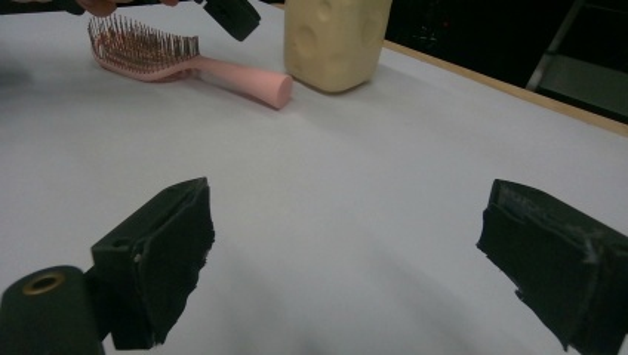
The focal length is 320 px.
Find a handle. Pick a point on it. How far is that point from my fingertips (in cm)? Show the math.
Where the fingertips would meet: pixel (338, 202), depth ≈ 11.2 cm
Handle: pixel (267, 85), depth ≈ 28.1 cm
Forward = object depth - fingertip depth = 28.1 - 11.2 = 16.9 cm
Right of the fingertips ≈ -4.9 cm
Down from the fingertips ≈ -9.0 cm
Distance = √(forward² + right² + down²) = √(16.9² + (-4.9)² + (-9.0)²) = 19.8 cm
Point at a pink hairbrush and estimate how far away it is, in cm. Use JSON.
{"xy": [148, 55], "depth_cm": 32.3}
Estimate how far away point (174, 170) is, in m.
0.220
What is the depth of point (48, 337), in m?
0.048
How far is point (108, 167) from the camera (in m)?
0.217
